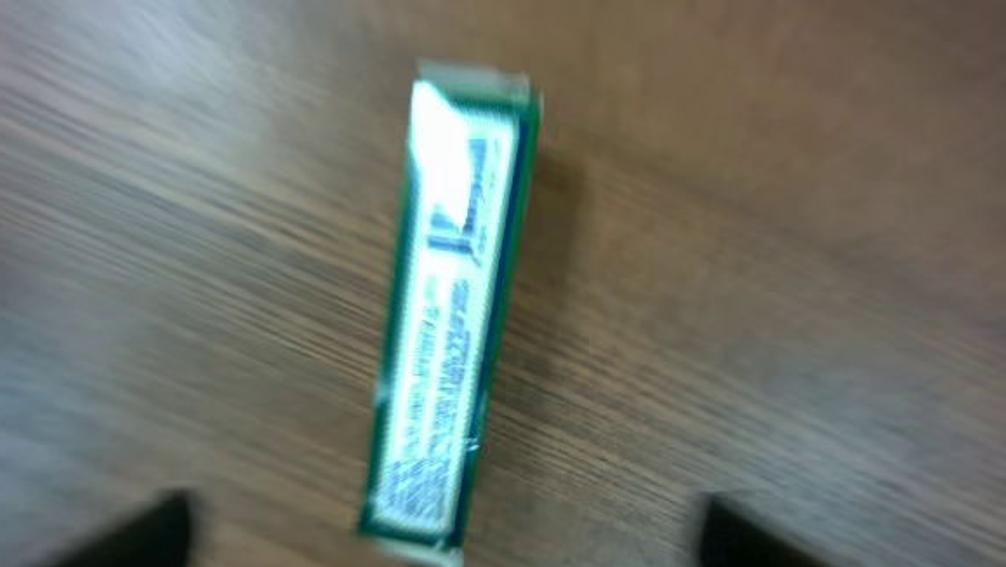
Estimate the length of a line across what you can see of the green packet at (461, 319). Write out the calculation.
True span ≈ 2.2 cm
Edges: (390, 311), (502, 325)
Span in pixels = √((502 - 390)² + (325 - 311)²) = 113 px
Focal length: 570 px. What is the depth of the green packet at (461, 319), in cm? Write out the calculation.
Depth = focal length · true span / span in pixels = 570 · 2.2 / 113 = 11.1 cm
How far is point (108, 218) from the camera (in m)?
0.146
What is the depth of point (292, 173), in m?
0.143
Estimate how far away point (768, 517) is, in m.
0.151
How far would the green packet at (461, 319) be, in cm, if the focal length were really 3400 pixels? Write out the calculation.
Depth = focal length · true span / span in pixels = 3400 · 2.2 / 113 = 66.2 cm
